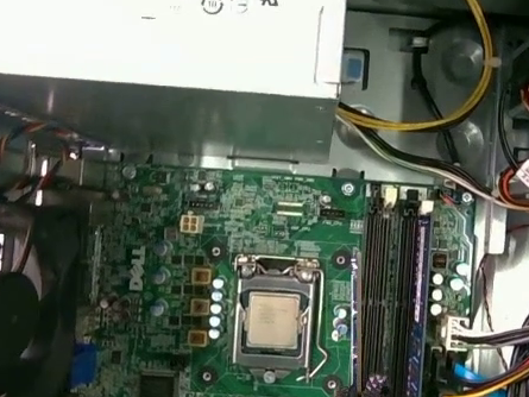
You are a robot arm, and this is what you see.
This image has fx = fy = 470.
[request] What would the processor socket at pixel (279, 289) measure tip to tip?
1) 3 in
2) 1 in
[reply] 1) 3 in
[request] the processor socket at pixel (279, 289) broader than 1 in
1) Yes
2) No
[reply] 1) Yes
